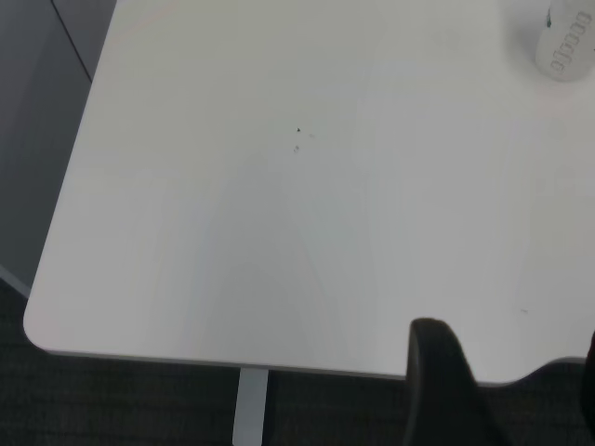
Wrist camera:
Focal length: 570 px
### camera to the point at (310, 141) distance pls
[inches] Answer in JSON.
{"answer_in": 22.3}

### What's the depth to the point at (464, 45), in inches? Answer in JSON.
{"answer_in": 24.2}

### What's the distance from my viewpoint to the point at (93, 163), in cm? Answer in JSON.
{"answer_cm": 56.0}

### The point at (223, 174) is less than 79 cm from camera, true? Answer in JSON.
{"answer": true}

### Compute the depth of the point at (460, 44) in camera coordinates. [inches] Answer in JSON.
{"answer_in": 24.3}

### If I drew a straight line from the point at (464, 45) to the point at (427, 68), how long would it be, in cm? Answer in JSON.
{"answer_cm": 5.2}

